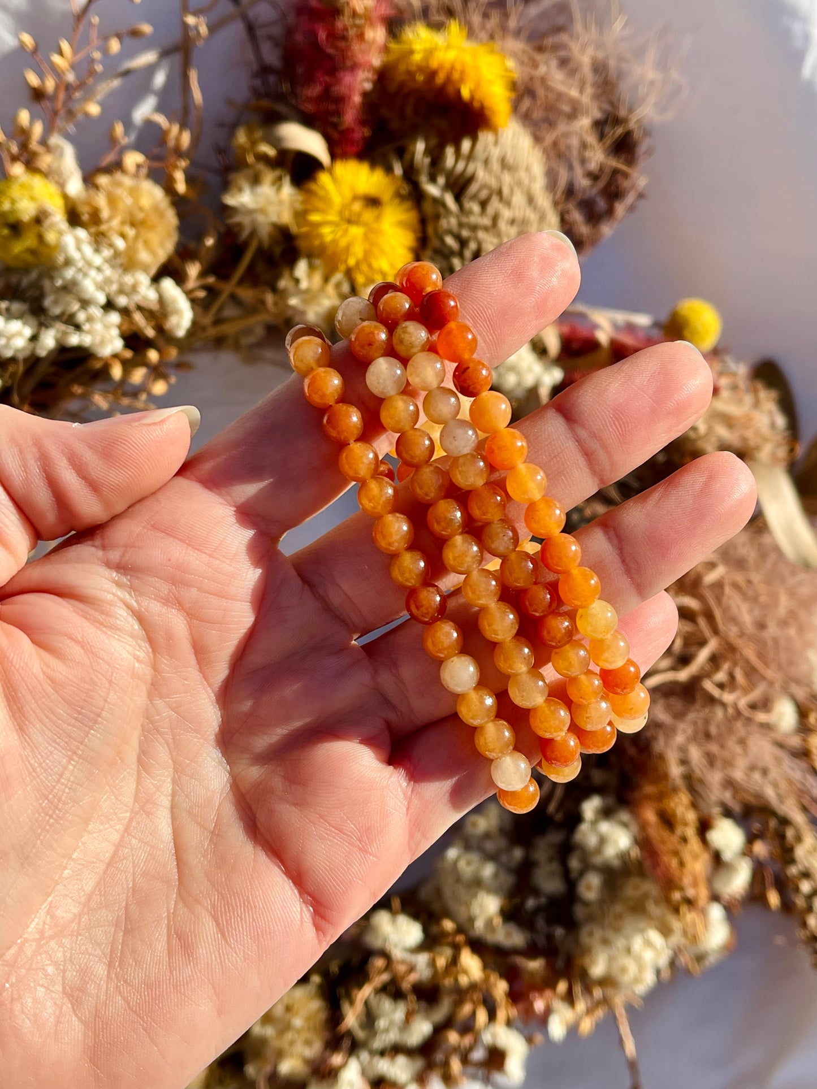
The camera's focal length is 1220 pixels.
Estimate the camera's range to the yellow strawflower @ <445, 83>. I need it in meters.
0.290m
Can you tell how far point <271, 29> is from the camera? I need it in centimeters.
31.0cm
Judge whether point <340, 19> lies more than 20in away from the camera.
No
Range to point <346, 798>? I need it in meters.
0.248m
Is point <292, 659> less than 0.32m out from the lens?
Yes
